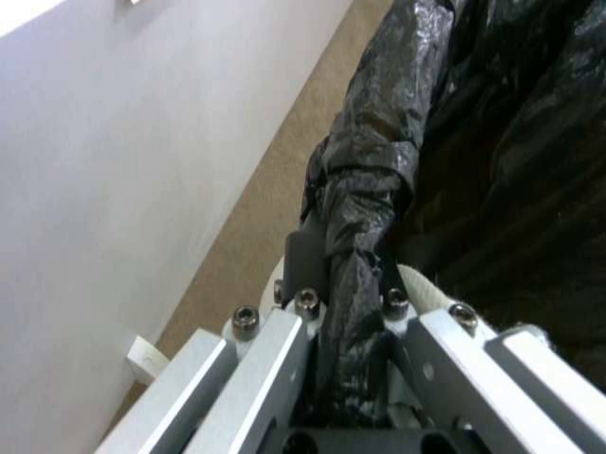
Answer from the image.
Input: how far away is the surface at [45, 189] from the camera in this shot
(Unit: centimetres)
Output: 17.2 cm.
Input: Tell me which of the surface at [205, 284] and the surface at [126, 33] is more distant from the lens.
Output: The surface at [205, 284].
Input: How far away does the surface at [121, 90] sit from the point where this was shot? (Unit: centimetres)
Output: 20.1 cm.
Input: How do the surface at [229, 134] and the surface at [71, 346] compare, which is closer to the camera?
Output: The surface at [71, 346].
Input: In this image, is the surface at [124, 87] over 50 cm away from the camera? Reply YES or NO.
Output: NO.
